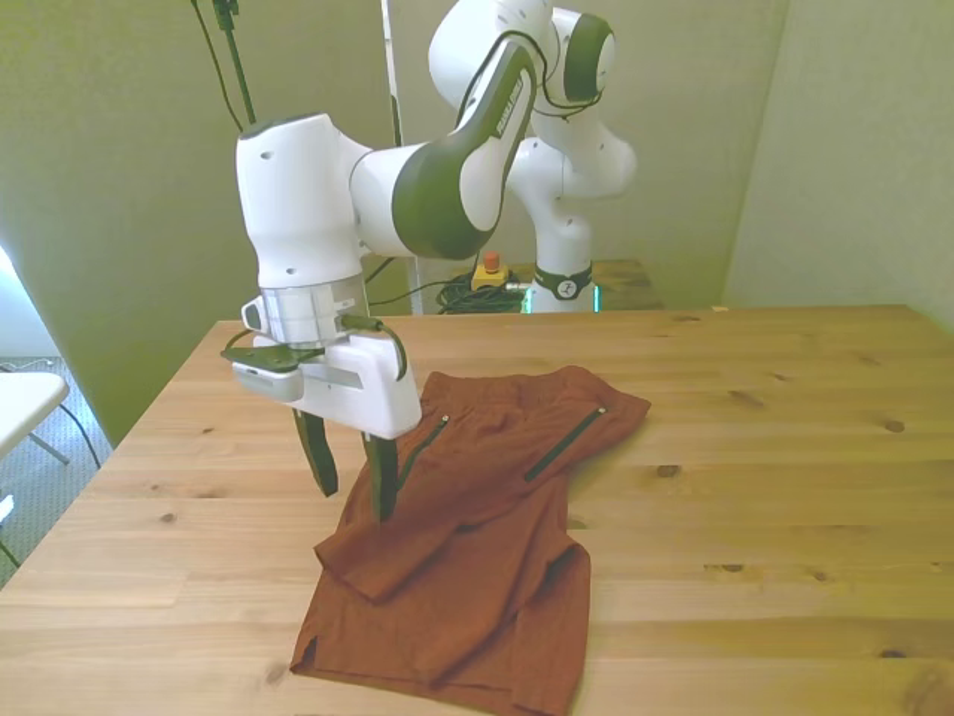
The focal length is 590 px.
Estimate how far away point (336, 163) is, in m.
0.465
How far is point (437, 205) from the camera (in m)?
0.461
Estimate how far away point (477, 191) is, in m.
0.473
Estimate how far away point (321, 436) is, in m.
0.584
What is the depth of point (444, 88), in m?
0.626
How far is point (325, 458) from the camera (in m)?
0.592
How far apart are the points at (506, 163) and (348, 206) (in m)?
0.151
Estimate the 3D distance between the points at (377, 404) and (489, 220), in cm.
17.7
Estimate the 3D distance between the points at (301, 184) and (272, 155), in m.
0.028
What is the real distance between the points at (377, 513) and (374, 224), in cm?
25.7
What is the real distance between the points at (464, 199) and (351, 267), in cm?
10.9
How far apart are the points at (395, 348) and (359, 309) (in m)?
0.067
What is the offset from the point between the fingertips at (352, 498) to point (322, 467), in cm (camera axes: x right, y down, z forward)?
-3.3, -2.7, 1.7
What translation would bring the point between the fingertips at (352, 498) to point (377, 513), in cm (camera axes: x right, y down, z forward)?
3.1, 0.5, -3.8
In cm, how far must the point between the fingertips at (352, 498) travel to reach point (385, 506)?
5.0
